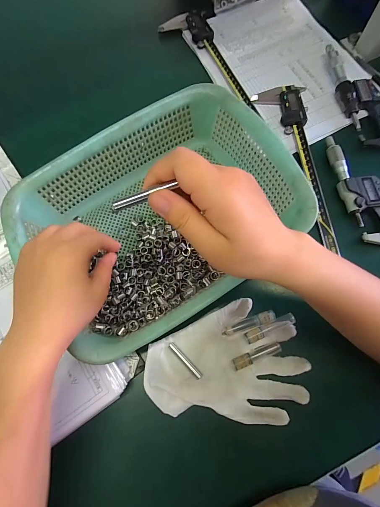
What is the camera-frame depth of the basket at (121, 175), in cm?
30.7
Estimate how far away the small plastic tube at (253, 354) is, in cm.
29.6
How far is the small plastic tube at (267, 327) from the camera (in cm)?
30.3
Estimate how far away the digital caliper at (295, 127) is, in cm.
37.1
